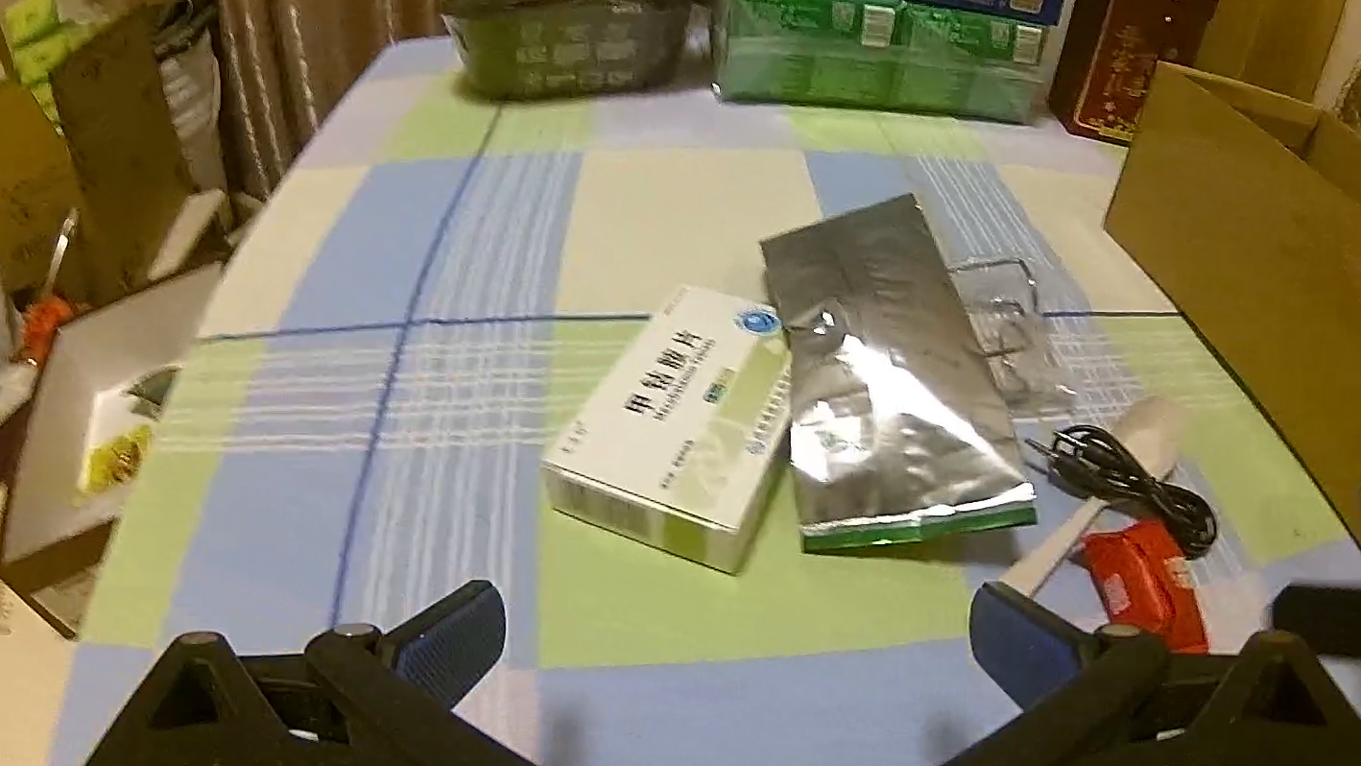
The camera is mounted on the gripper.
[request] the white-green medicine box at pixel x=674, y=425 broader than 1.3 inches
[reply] yes
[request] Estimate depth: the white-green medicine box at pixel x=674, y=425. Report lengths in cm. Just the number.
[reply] 25.5
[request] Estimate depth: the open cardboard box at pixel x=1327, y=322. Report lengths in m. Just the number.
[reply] 0.273
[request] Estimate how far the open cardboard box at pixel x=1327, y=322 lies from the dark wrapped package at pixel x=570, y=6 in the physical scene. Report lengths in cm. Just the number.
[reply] 51.0
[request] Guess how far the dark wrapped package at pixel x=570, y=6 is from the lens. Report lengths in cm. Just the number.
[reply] 43.2
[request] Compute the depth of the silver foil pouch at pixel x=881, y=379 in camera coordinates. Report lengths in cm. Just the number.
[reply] 26.4
